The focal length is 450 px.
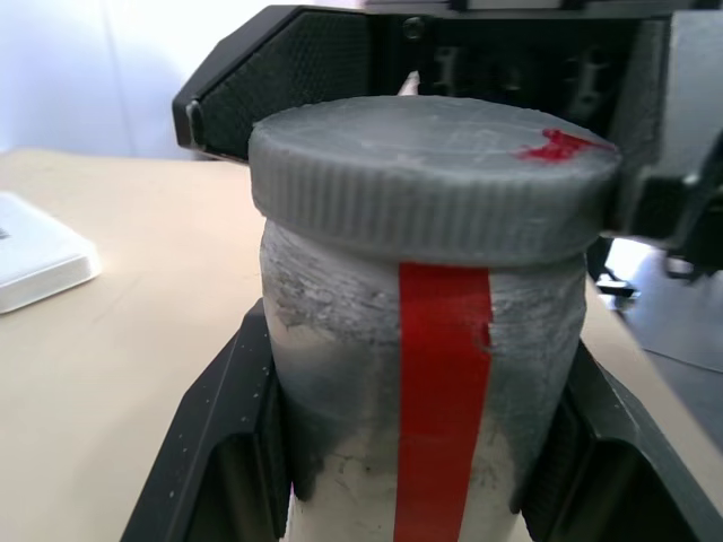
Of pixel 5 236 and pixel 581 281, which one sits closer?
pixel 581 281

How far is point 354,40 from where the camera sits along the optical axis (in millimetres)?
83

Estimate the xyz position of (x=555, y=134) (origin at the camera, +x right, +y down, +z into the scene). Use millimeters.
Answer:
(28, -20, 64)

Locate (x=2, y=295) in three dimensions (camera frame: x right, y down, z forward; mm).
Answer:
(-254, 17, 311)

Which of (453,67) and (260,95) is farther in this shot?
(453,67)

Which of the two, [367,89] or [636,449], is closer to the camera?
[636,449]

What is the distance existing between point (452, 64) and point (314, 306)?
2.73 inches

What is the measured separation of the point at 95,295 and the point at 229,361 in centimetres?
33.3

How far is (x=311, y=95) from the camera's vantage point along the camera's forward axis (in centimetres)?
7.7

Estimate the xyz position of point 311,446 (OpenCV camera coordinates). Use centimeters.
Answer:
(-0.7, 2.5, 6.4)

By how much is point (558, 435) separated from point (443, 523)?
0.81 inches

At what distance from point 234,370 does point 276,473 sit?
1.6 cm

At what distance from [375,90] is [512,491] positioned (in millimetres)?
82

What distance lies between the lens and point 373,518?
63mm

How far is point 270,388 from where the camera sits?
0.205ft

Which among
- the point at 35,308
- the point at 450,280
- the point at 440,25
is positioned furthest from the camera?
the point at 35,308

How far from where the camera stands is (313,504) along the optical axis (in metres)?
0.069

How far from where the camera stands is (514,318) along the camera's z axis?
5.4 cm

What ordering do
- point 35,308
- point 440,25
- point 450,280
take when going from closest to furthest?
point 450,280, point 440,25, point 35,308

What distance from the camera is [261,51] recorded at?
65mm

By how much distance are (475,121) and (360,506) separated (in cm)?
5.9

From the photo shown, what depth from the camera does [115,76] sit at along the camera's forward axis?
2.660ft

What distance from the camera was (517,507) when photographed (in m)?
0.068
